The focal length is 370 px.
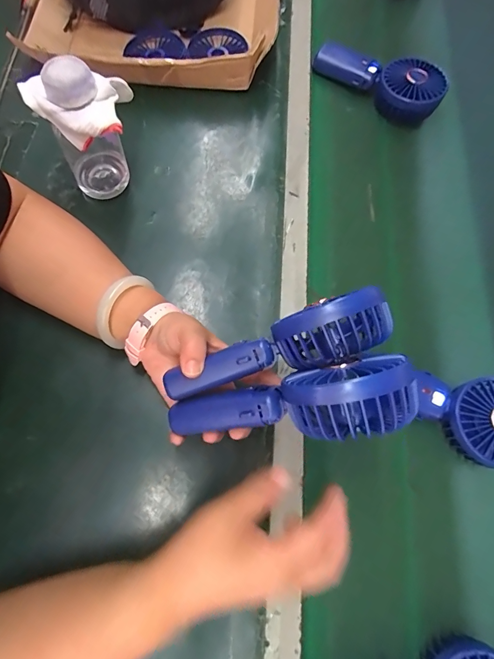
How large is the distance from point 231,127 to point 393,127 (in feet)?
0.76

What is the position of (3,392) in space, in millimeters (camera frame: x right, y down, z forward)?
(-249, 64, 353)

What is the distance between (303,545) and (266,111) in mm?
514

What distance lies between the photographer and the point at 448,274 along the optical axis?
488mm

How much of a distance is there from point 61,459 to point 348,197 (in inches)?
18.78

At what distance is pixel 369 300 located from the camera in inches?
10.61

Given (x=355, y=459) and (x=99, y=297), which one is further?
(x=355, y=459)

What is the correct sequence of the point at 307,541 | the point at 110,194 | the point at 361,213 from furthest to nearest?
the point at 361,213 > the point at 110,194 > the point at 307,541

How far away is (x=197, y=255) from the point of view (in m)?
0.44

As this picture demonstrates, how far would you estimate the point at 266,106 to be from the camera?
51.2 cm

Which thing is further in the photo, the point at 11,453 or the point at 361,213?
the point at 361,213

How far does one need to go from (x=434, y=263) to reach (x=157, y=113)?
0.42 meters

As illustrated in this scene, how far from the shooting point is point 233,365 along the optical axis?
0.29 m

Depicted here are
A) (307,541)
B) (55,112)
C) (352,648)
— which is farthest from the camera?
(352,648)

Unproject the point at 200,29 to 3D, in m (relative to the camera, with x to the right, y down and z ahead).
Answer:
(-0.072, -0.439, 0.528)

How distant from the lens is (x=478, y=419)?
39.9 cm

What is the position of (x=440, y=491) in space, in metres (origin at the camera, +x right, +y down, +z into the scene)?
(0.191, 0.163, 0.400)

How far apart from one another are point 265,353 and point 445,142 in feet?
1.46

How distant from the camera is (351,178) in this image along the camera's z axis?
0.53 m

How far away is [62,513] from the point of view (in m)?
0.34

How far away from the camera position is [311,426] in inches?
10.00

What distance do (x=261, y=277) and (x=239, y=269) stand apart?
1.08 inches

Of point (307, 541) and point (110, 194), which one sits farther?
point (110, 194)
